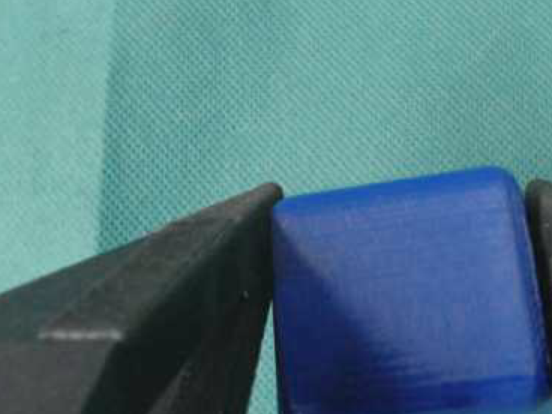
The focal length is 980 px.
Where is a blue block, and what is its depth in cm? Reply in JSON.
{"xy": [408, 320], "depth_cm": 13.3}
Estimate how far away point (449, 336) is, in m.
0.13
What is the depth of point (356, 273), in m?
0.14
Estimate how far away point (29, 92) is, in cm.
23.0
